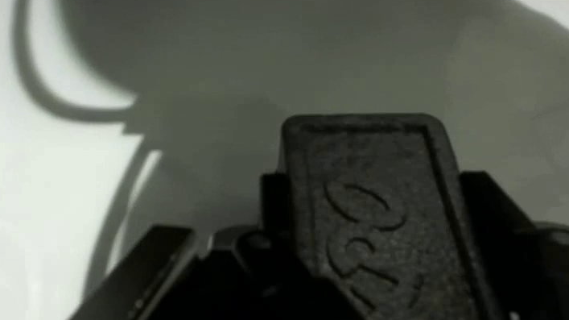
Tell me which of the point at [546, 47] and the dark rectangular block near [381, 238] is more distant from the lens.
A) the point at [546, 47]
B) the dark rectangular block near [381, 238]
Answer: A) the point at [546, 47]
What is the direct line distance between the point at [390, 209] and the dark rectangular block near [381, 238]? Use centimeters.
Answer: 1.0 centimeters.
What's the camera depth reading for the point at [390, 209]?
A) 10.0 centimeters
B) 15.1 centimeters
Answer: B) 15.1 centimeters
How distant is the point at [546, 47] from the point at [81, 314]?
A) 103.6 centimeters
B) 34.2 centimeters
C) 59.5 centimeters
D) 180.4 centimeters
Answer: B) 34.2 centimeters
Looking at this photo, what's the depth of the point at [467, 268]?
A) 8.3 centimeters
B) 13.9 centimeters
C) 38.9 centimeters
D) 23.2 centimeters
Answer: B) 13.9 centimeters
